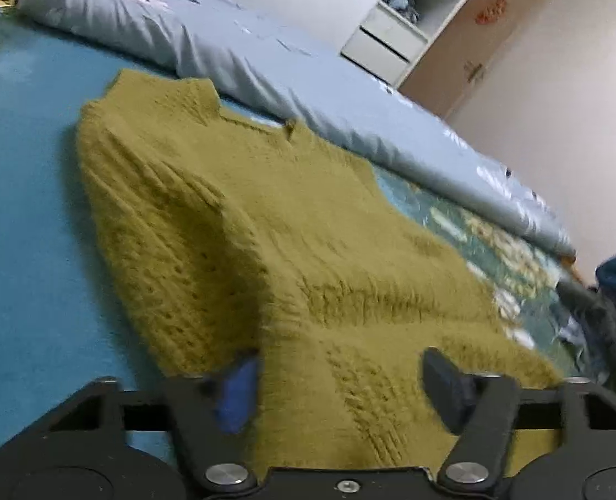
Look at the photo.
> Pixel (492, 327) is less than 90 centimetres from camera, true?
yes
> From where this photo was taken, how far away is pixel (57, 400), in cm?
14.4 centimetres
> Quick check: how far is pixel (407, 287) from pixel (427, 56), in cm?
381.2 centimetres
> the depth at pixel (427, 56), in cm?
348.6 centimetres
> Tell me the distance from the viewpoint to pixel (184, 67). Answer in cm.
51.1 centimetres
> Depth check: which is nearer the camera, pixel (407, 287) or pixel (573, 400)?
pixel (573, 400)
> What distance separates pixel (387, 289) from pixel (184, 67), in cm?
41.8 centimetres
